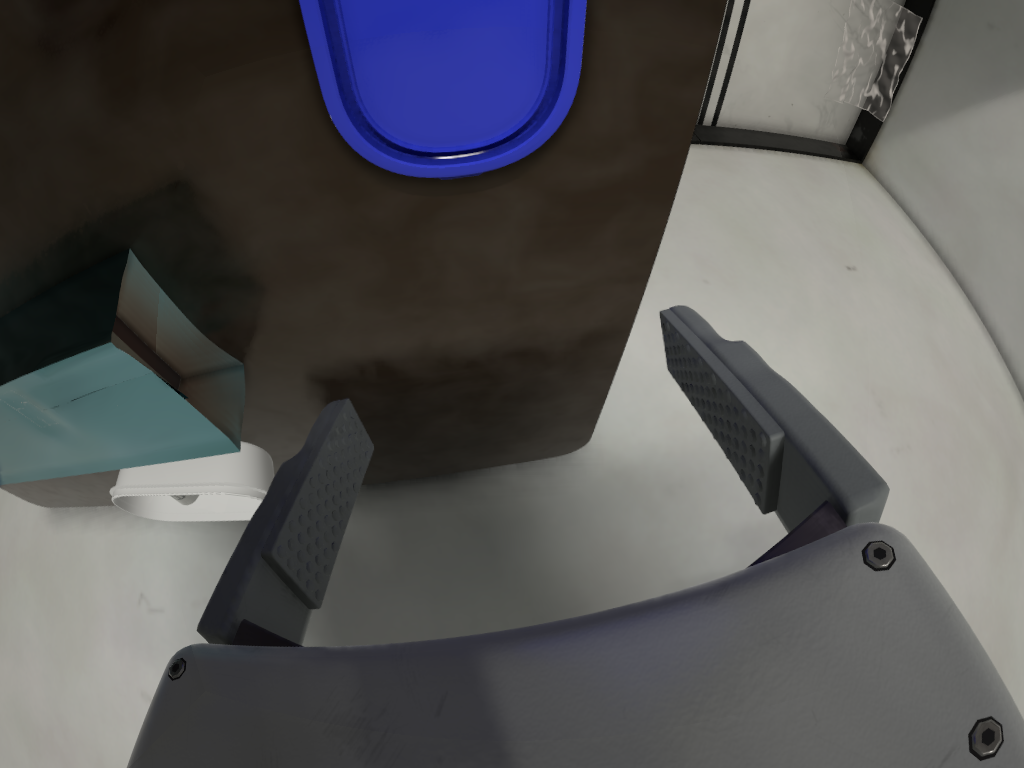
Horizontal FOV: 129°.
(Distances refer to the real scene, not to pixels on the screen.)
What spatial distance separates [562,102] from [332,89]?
86 mm

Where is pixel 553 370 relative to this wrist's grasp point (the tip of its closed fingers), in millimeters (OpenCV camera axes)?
(33, -10, 200)

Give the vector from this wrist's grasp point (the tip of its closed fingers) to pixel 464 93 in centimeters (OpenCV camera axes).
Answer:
(-1.6, -10.9, -0.1)

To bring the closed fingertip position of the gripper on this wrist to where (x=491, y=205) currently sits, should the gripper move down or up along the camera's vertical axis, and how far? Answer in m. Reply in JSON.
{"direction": "up", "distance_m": 0.084}

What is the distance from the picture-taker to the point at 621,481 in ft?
1.693

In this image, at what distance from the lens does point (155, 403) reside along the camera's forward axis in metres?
0.185

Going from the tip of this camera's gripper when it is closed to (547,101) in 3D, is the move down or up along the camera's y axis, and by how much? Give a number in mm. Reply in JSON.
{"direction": "up", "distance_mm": 111}

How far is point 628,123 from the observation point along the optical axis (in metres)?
0.172

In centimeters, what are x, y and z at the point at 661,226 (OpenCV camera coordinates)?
(8.2, -8.6, 23.0)

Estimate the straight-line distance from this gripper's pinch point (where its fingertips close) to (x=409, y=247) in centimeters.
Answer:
11.0

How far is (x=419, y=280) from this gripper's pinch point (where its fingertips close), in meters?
0.118

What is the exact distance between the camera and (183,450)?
22.8 centimetres

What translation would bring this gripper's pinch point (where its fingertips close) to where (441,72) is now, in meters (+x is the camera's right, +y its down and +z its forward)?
(-0.024, -0.113, -0.010)

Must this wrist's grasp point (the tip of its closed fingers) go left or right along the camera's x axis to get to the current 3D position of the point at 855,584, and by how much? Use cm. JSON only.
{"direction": "right", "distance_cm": 3.7}

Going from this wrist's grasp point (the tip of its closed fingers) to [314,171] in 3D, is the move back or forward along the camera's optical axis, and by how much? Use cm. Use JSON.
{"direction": "forward", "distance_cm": 2.0}

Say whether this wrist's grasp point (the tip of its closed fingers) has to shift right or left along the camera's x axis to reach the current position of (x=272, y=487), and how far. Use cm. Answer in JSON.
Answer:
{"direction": "left", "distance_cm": 6.3}

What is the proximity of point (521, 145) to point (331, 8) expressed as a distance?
92 millimetres

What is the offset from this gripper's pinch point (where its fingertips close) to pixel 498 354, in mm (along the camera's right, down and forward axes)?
(-8, -21, 168)

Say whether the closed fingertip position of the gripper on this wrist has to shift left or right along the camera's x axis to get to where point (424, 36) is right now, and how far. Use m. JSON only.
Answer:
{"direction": "left", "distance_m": 0.028}

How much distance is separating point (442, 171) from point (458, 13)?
0.066 meters
